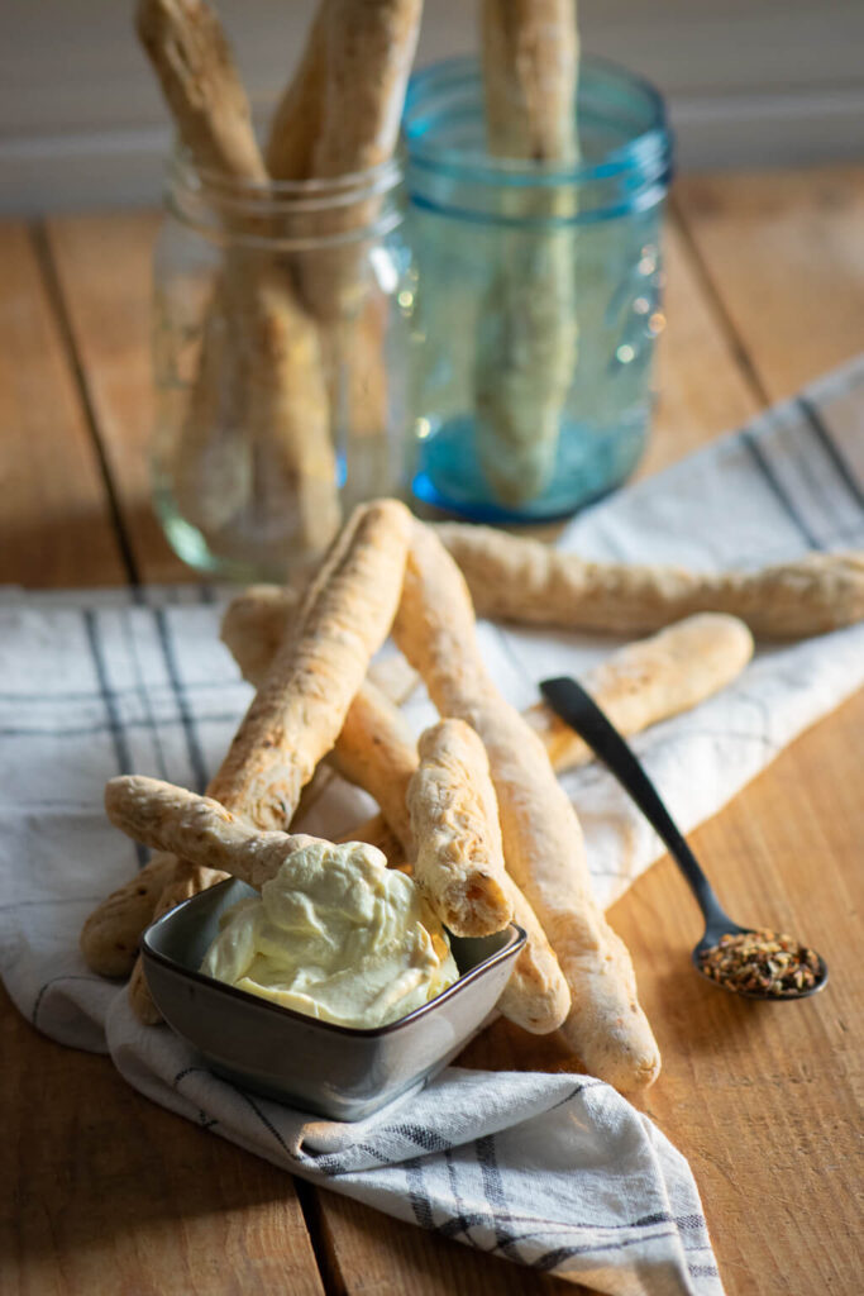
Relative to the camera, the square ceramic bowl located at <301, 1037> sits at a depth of 21.5 inches.
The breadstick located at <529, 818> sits 24.8 inches from the camera.
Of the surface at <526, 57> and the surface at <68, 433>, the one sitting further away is the surface at <68, 433>.
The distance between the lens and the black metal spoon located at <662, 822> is 26.5 inches.
